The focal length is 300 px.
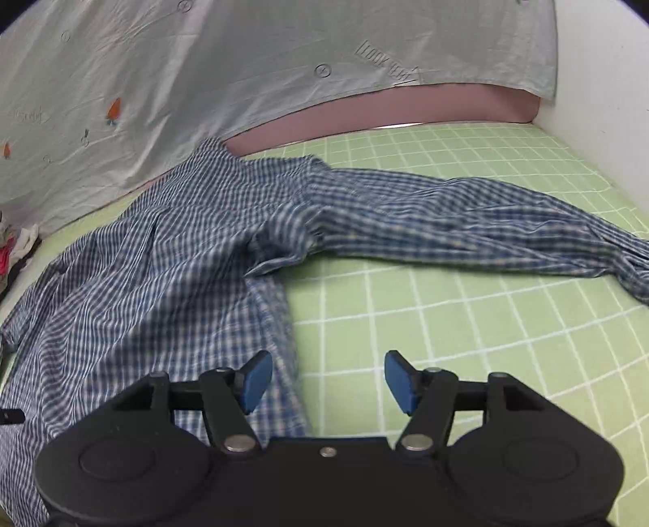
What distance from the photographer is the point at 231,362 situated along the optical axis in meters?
0.232

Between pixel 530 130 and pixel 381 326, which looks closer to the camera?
pixel 381 326

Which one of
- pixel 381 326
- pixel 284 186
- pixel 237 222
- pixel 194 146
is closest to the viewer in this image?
pixel 381 326

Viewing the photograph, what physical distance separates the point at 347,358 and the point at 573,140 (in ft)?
1.693

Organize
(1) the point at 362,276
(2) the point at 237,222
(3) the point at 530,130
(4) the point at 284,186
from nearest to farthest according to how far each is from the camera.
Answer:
1. (1) the point at 362,276
2. (2) the point at 237,222
3. (4) the point at 284,186
4. (3) the point at 530,130

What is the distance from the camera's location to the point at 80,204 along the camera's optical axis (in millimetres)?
589

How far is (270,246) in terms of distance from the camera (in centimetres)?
28.4

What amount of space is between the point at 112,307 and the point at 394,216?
32.3 centimetres

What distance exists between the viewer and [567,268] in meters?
0.224

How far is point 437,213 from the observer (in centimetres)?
29.2

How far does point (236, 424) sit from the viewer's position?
0.063m

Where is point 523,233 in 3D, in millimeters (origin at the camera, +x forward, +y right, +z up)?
(250, 184, 48)

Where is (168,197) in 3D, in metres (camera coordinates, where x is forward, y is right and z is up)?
(0.419, -0.260, 0.136)

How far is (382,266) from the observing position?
28.3cm

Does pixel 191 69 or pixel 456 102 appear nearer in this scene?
pixel 191 69

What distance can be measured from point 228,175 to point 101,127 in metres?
0.381

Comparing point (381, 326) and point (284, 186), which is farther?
point (284, 186)

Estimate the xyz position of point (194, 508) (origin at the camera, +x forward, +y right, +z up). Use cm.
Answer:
(3.6, -2.3, -3.7)

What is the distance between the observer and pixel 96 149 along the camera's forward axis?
0.494 metres

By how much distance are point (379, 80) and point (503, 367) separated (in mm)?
504

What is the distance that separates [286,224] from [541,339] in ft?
0.808

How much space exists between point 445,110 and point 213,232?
1.530ft

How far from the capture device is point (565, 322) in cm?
20.1
